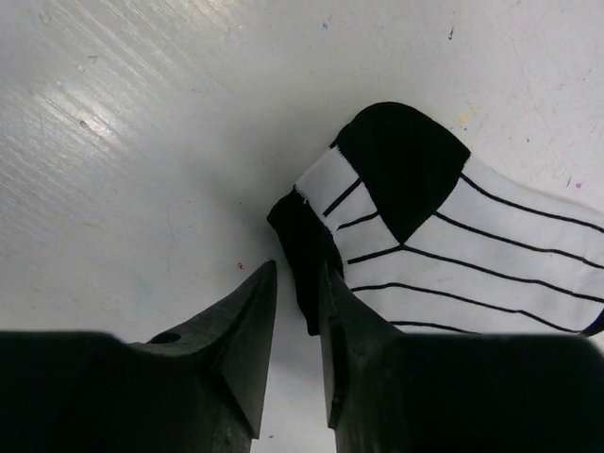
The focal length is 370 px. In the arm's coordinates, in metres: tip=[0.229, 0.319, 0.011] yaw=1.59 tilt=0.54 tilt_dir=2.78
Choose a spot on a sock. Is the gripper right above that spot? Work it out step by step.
Sock: at (447, 247)
Spot straight below the gripper: (296, 269)
Error right in the image ≈ 0.070 m
Error up in the image ≈ 0.001 m
Image right, in the arm's axes = (cos(yaw), sin(yaw)) = (cos(1.59), sin(1.59)) = (-0.019, 1.000)
Image up, in the arm's axes = (-sin(yaw), cos(yaw)) = (-1.000, -0.019)
Move = error right × image right + error up × image up = 0.070 × (-0.019, 1.000) + 0.001 × (-1.000, -0.019) = (-0.002, 0.070) m
Target = tip + move = (0.229, 0.319) + (-0.002, 0.070) = (0.227, 0.389) m
Length of the move = √((-0.002)² + 0.070²) = 0.070 m
Lined up (within 0.02 m)? 0.070 ≥ 0.02, so no
